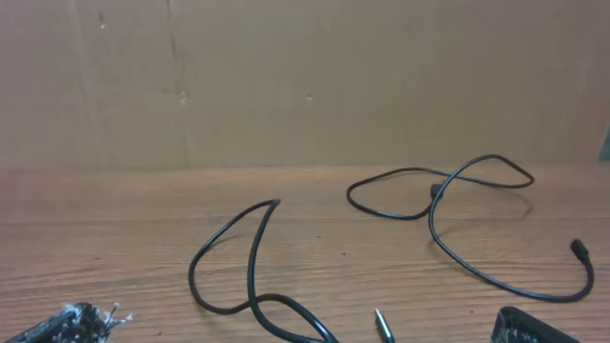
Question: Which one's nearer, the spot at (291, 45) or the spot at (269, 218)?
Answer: the spot at (269, 218)

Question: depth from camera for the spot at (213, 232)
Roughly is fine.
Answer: 18 inches

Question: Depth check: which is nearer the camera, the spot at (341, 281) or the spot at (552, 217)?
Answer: the spot at (341, 281)

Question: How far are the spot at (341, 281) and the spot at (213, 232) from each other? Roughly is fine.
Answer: 7 inches

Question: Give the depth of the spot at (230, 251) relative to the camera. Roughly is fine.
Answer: 17 inches

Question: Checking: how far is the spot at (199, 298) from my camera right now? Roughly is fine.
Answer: 14 inches

